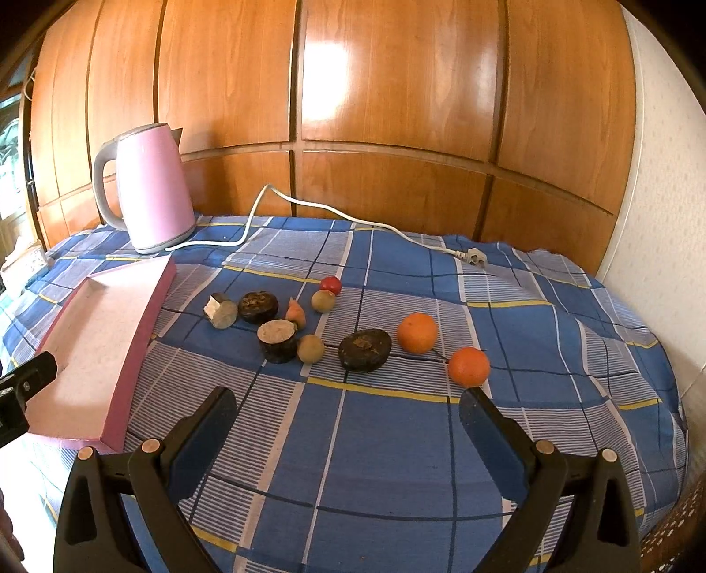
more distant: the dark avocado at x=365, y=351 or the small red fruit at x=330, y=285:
small red fruit
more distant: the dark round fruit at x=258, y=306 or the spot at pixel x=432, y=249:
spot at pixel x=432, y=249
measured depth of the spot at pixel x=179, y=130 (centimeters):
35.4
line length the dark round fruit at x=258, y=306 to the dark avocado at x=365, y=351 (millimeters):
124
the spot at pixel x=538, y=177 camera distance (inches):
15.7
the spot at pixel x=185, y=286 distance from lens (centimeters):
32.2
